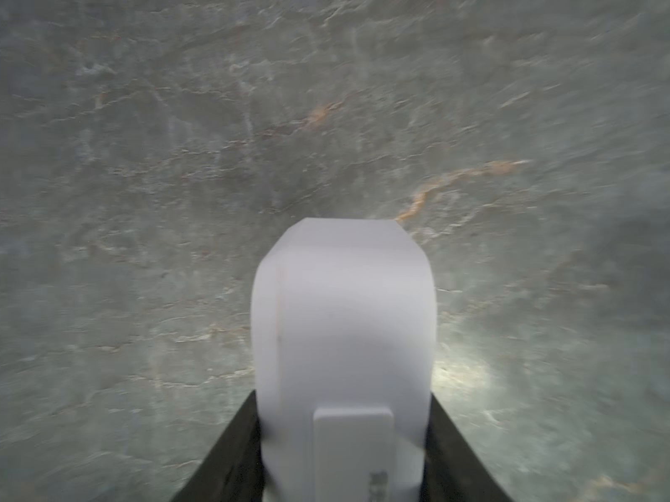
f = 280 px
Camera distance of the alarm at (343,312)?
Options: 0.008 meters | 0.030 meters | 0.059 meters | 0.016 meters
0.059 meters

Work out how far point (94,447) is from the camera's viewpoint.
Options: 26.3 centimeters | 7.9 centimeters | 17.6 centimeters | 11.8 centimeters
26.3 centimeters

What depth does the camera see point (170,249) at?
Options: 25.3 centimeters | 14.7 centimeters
25.3 centimeters

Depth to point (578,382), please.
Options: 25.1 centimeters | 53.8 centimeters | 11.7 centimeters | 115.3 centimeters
25.1 centimeters

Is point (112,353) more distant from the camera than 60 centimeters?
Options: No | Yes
No

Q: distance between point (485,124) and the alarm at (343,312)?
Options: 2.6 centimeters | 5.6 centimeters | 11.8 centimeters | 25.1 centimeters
25.1 centimeters

